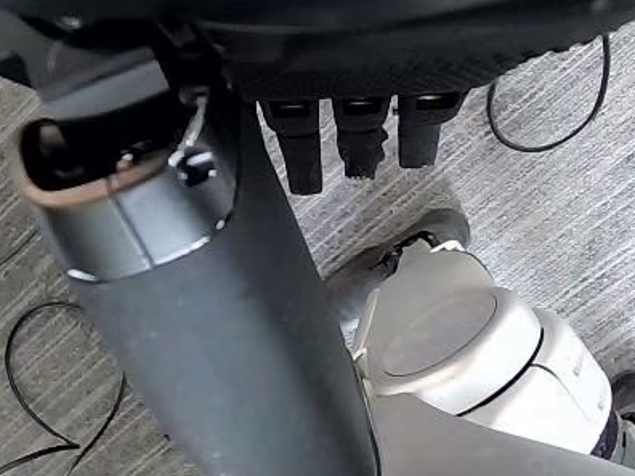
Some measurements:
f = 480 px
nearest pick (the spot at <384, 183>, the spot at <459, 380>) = The spot at <459, 380>
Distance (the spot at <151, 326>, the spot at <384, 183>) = 48.5 cm
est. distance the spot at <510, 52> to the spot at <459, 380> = 18.4 cm
